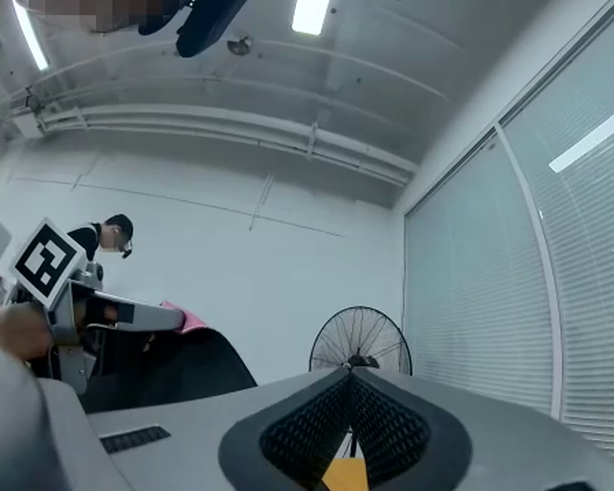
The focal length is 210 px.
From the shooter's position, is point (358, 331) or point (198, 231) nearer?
point (358, 331)

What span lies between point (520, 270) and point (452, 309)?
0.423 metres

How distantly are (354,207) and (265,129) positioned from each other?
3.601 feet

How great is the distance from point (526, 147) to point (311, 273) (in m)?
1.625

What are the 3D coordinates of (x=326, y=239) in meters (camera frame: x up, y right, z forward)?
(0.056, 0.174, 1.864)

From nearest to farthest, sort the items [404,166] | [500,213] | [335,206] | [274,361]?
[500,213] < [274,361] < [404,166] < [335,206]

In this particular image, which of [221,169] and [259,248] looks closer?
[259,248]

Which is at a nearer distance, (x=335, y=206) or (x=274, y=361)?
(x=274, y=361)

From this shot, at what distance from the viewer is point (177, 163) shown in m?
2.099

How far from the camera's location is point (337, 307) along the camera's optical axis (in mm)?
1603

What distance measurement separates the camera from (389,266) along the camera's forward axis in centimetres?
178.0

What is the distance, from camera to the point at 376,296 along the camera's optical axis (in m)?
1.648

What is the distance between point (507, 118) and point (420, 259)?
1046 millimetres

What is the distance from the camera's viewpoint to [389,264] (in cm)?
179.3

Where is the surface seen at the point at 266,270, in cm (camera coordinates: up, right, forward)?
(-20.1, -32.9, 169.9)

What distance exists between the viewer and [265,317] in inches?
60.76

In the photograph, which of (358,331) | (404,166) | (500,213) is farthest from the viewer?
(404,166)

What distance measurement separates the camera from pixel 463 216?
96.1cm

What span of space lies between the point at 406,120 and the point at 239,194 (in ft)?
6.377

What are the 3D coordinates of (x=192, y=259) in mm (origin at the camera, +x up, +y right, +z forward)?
(-103, -950, 1686)

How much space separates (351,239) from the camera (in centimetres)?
188.4

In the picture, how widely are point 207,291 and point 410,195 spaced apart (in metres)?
1.883

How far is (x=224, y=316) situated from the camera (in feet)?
5.006
